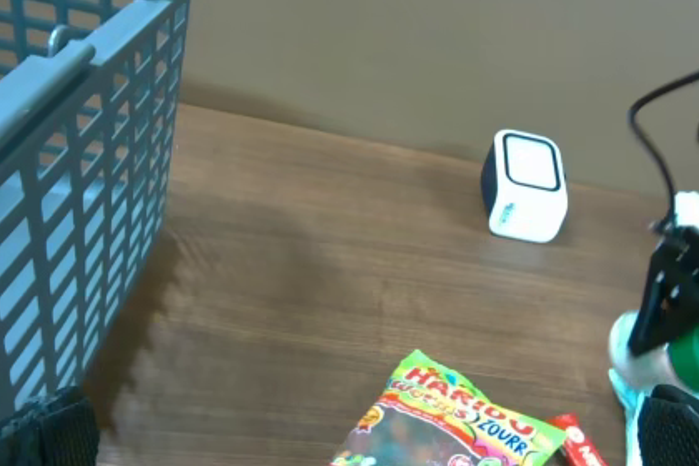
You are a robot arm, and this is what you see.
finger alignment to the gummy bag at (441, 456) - Right: 2 inches, down: 9 inches.
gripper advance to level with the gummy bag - 7 inches.
